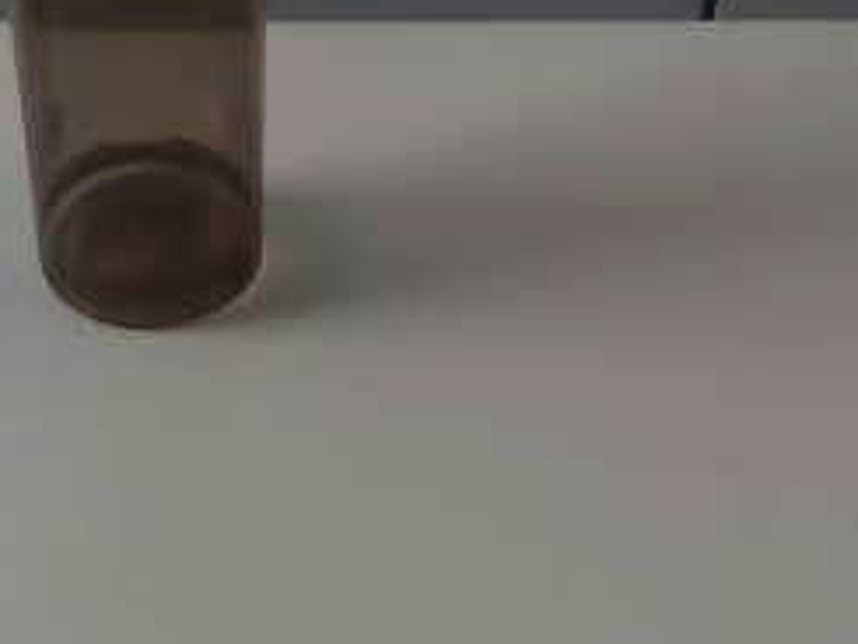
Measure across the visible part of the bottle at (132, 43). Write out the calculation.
True span ~ 5.4 cm
Endpoints: (15, 43), (264, 43)
Span in the image = 264 - 15 = 249 px
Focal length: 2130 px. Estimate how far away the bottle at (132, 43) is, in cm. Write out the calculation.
Distance = focal length * true span / span in the image = 2130 * 5.4 / 249 = 46.2 cm
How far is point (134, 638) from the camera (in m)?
0.422
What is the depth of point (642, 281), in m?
0.501
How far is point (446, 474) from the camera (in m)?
0.454
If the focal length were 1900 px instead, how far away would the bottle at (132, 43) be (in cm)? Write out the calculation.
Distance = focal length * true span / span in the image = 1900 * 5.4 / 249 = 41.2 cm
